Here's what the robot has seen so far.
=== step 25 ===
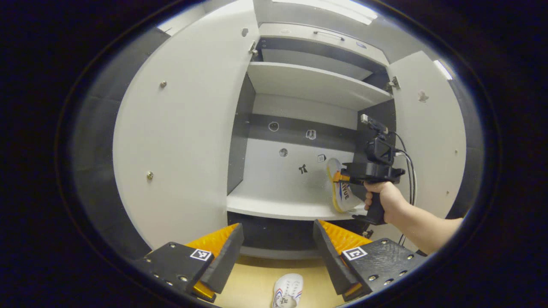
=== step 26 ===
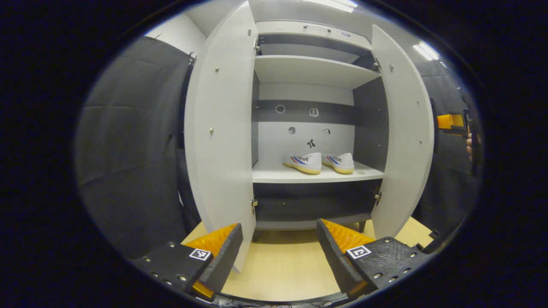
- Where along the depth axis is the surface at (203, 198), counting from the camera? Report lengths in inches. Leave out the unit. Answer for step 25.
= 8.0
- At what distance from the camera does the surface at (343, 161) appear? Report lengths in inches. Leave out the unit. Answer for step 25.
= 21.0
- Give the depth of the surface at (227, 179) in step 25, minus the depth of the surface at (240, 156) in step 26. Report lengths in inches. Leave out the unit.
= 2.3
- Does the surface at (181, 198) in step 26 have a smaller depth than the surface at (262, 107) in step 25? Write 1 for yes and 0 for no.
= 0
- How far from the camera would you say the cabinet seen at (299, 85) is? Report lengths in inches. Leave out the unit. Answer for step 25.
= 16.7
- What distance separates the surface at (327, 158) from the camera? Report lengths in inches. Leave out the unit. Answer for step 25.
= 21.1
